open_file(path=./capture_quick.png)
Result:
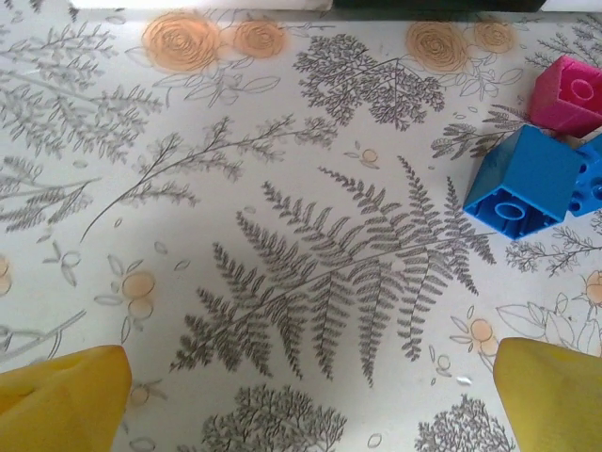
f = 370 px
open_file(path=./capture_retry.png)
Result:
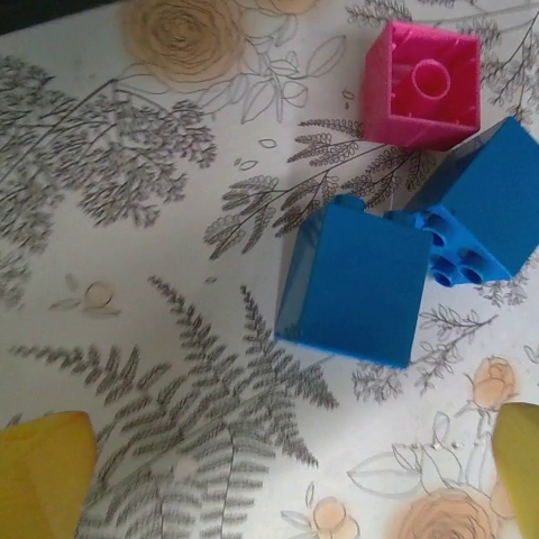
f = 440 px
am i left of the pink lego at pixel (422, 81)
Yes

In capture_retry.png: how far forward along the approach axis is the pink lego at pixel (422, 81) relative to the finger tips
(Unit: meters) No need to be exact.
0.08

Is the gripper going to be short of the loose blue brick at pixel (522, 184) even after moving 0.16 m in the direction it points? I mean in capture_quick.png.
No

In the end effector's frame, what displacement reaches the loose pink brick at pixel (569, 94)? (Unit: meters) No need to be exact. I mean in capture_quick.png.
0.14 right, 0.05 up, 0.14 forward

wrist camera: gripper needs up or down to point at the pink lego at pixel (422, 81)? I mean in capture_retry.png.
up

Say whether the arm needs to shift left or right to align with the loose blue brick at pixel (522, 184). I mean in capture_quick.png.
right

